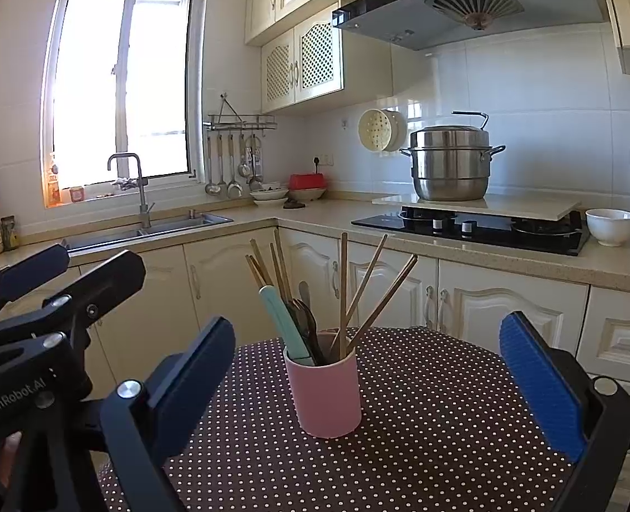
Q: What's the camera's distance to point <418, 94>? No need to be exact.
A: 141 centimeters.
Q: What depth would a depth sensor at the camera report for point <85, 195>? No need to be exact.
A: 148 centimeters.
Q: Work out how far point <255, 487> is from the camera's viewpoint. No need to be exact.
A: 31 centimeters.
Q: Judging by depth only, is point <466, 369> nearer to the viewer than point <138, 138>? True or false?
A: True.
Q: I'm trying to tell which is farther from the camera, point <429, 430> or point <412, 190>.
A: Point <412, 190>.
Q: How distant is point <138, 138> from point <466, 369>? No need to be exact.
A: 188 centimeters.
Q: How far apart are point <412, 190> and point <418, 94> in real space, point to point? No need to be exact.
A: 47 centimeters.
